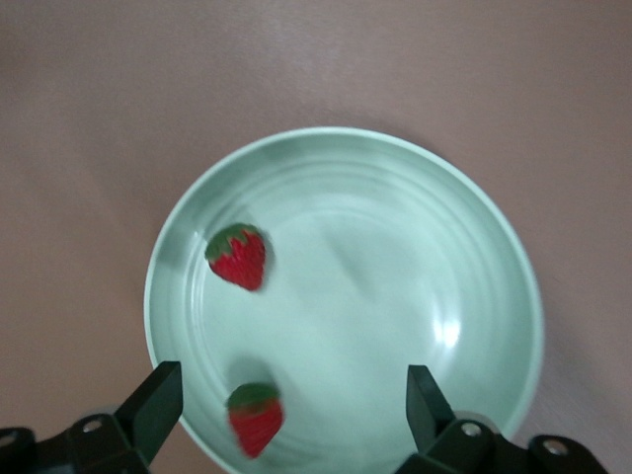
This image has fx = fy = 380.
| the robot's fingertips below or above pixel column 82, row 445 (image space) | above |
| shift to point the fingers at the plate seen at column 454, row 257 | right: 7.9 centimeters, up: 5.1 centimeters |
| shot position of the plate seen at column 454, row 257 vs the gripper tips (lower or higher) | higher |
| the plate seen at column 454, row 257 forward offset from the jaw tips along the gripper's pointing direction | 3.6 centimeters |
